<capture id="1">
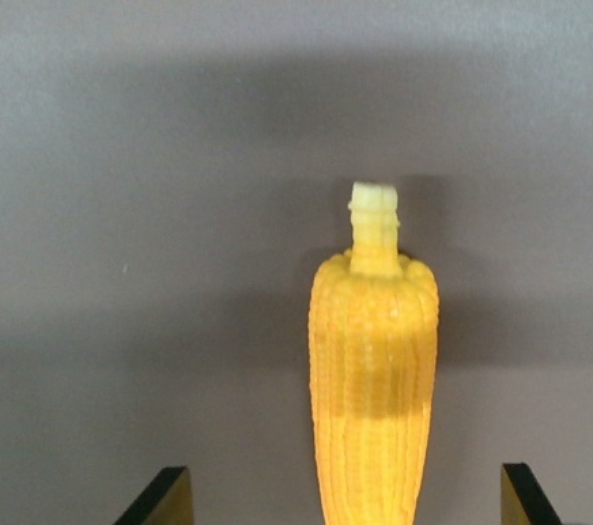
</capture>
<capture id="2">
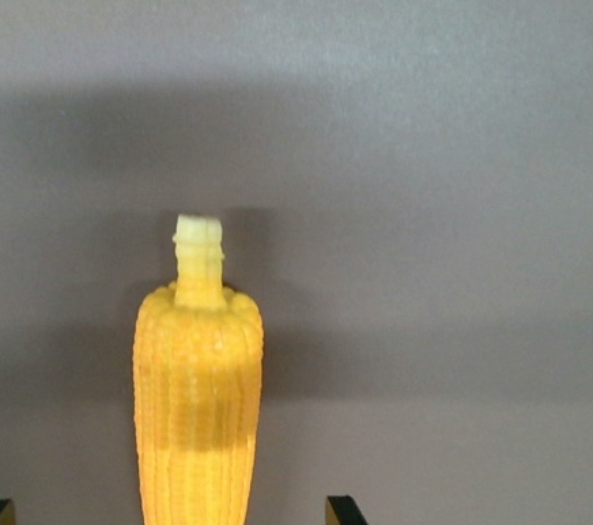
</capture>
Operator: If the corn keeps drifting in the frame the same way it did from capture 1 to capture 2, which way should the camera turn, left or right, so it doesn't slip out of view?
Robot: left
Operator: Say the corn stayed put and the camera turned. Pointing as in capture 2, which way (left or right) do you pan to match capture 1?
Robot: left
